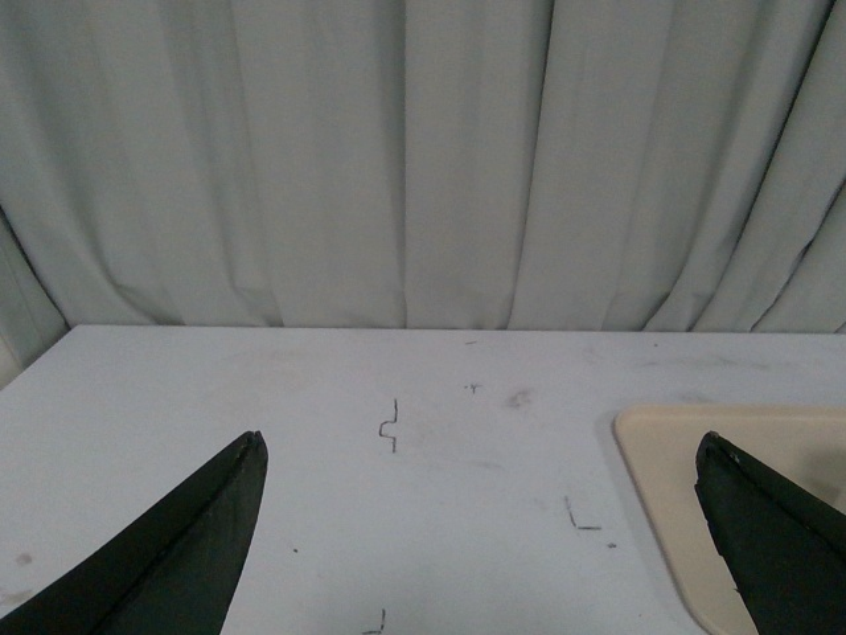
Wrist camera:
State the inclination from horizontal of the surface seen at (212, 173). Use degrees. 84
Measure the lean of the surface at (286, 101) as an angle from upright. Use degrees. 4
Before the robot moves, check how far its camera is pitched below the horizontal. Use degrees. 31
